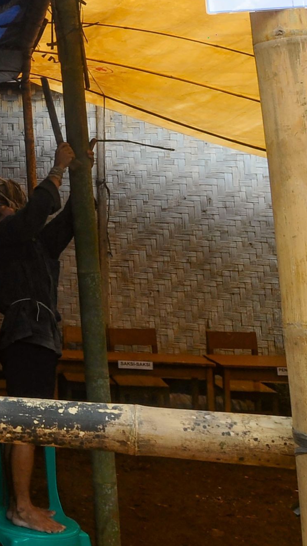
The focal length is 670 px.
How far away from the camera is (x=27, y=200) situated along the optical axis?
3069 millimetres

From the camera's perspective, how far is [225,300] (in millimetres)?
6555

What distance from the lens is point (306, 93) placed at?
1.25 metres

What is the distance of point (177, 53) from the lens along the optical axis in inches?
145

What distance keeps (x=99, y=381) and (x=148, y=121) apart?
356 centimetres

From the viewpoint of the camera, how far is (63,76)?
2.77 metres

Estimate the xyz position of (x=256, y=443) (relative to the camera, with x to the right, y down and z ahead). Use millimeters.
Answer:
(196, 323, 1283)

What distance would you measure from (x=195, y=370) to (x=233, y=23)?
9.80 ft

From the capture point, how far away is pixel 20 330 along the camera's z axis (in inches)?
104

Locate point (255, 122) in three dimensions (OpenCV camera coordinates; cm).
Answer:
(69, -103, 455)

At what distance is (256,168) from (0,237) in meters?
4.30

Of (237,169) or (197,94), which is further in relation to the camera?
(237,169)

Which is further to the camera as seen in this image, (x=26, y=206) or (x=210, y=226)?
(x=210, y=226)

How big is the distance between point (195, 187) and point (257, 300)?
4.13 feet

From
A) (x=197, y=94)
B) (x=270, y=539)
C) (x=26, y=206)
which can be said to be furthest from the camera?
(x=197, y=94)

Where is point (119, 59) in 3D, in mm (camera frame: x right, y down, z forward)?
(-206, -1291, 4064)

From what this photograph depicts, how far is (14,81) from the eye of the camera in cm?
475

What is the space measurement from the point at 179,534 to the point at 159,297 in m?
3.24

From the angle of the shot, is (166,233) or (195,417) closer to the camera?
(195,417)

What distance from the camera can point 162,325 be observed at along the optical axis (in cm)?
655

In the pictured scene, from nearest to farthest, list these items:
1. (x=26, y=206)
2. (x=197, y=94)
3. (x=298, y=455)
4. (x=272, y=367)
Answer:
(x=298, y=455) < (x=26, y=206) < (x=197, y=94) < (x=272, y=367)

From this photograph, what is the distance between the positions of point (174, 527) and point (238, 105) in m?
2.54

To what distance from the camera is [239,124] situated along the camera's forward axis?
466 cm
